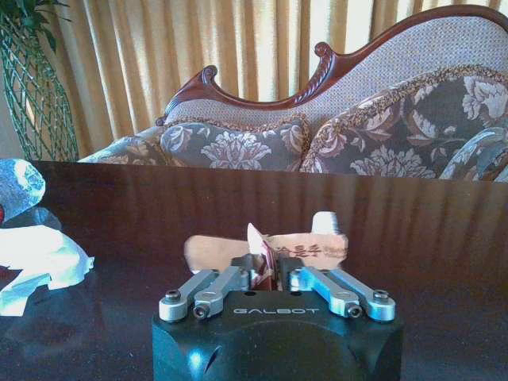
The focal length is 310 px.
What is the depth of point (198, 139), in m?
1.431
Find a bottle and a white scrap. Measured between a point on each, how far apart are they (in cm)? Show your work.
Bottle: pixel (16, 186), depth ≈ 34.0 cm
White scrap: pixel (40, 257), depth ≈ 20.9 cm
Offset across the image ≈ 12.6 cm
Depth offset = 34.0 − 20.9 = 13.1 cm
Total distance = √(offset across the image² + depth offset²) = √(12.6² + 13.1²) = 18.2 cm
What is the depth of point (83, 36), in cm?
221.4
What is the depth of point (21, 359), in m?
0.188
